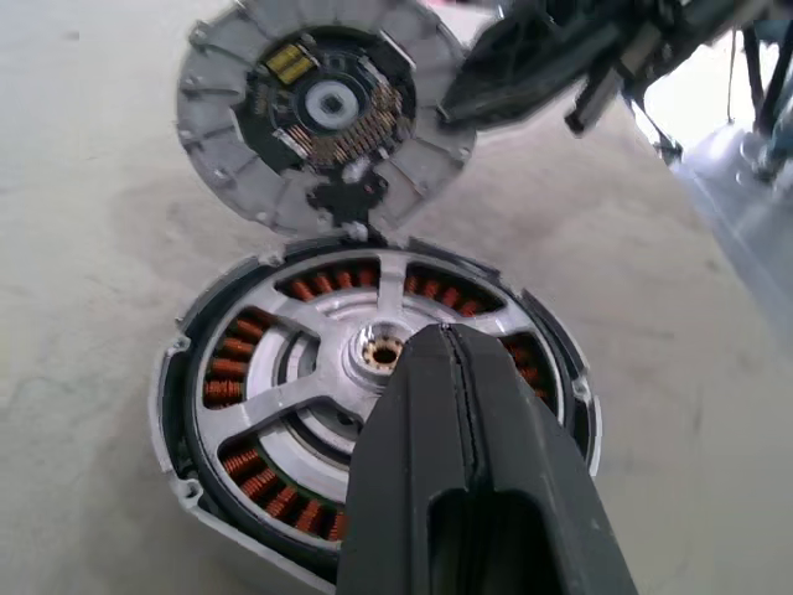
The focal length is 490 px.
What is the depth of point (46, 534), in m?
0.102
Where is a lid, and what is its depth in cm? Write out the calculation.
Location: (310, 129)
Edges: (177, 116), (436, 116)
Apparent size = 436 − 177 = 259 px
Actual size ≈ 8.0 cm
Depth = focal length × actual size ÷ apparent size = 490 × 8.0 ÷ 259 = 15.1 cm
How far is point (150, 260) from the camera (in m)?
0.164
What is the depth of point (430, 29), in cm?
15.3
